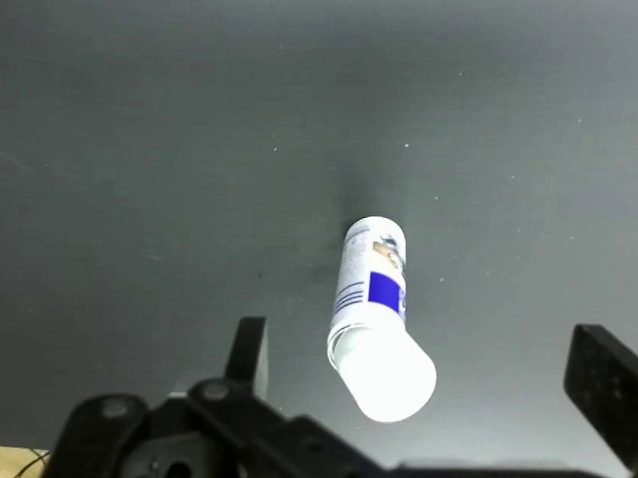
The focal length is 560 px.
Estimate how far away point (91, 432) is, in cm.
9.9
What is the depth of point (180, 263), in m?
0.62
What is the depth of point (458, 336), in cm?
62.8
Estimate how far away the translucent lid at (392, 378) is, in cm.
39.9
